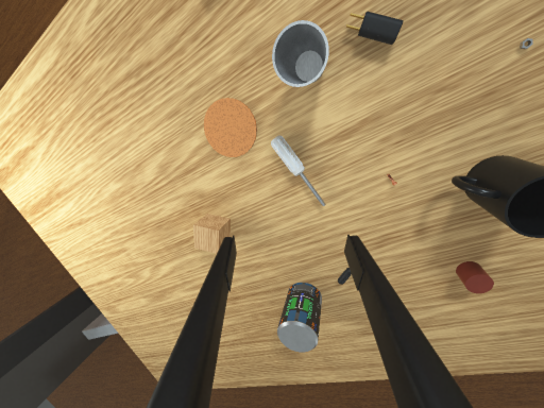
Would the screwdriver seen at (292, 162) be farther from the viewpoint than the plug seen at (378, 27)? yes
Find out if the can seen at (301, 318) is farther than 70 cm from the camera no
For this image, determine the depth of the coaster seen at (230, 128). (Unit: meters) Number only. 0.418
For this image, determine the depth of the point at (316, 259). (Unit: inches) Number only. 18.8
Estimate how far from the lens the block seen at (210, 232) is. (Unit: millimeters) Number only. 453
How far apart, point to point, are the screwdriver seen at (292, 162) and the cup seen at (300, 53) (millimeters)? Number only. 157
